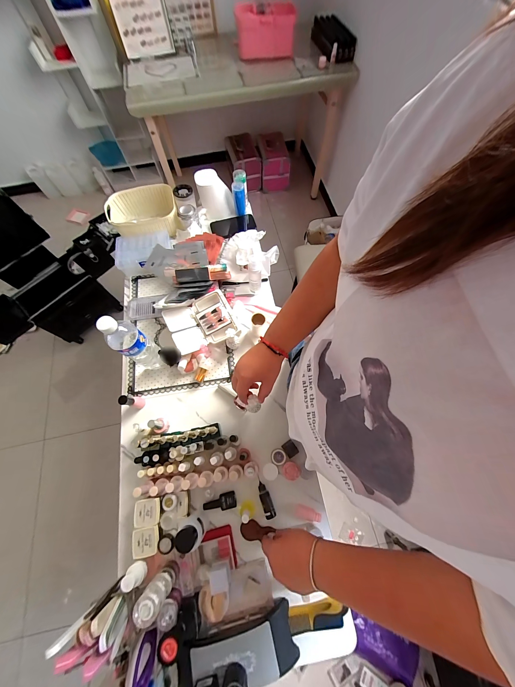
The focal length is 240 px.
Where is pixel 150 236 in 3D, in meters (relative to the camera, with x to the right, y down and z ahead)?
(-0.338, -0.336, 0.758)

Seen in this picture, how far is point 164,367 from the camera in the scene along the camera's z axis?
2.113 feet

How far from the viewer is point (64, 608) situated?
3.414ft

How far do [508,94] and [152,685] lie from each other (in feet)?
2.60

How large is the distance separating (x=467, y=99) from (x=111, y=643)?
688 millimetres

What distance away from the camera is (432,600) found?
0.947 feet

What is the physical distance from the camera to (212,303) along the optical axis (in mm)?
686

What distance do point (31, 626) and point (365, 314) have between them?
5.860 ft

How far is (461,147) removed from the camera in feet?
0.53

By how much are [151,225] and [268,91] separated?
1.12m

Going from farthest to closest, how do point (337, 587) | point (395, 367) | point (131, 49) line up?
point (131, 49) → point (337, 587) → point (395, 367)

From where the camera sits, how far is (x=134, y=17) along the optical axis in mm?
1264

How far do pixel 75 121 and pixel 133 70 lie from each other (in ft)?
2.31

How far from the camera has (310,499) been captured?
1.718ft

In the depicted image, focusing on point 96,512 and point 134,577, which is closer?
point 134,577

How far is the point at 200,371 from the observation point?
61.4cm

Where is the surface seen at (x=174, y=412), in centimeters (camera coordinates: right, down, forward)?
(-20.9, 17.2, 60.4)

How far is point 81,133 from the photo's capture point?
5.477ft

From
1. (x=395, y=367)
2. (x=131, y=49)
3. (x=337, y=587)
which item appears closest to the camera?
(x=395, y=367)

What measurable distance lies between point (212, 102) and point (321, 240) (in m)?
0.89

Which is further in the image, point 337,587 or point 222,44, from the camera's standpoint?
point 222,44

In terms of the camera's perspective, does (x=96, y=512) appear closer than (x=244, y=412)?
No

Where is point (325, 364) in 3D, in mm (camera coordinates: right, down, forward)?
(92, 28, 325)
